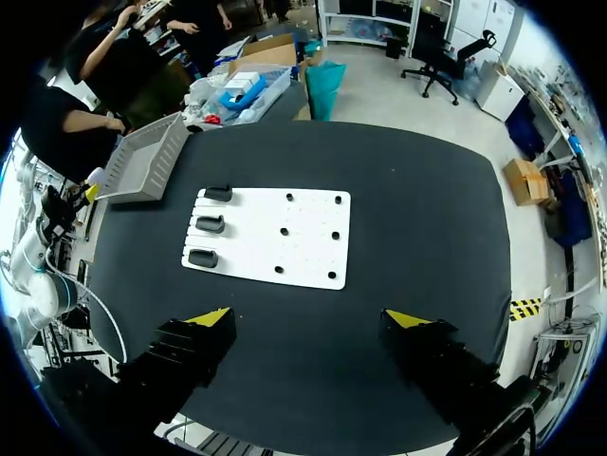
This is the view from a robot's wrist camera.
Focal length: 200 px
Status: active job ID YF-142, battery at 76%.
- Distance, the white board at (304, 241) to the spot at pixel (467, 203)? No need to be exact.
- 33 cm
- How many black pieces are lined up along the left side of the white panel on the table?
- Three
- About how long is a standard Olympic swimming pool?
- 50 metres
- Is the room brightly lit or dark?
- The room is brightly lit.
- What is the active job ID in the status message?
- YF-142
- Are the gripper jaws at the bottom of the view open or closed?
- They are open, with a wide gap between them.
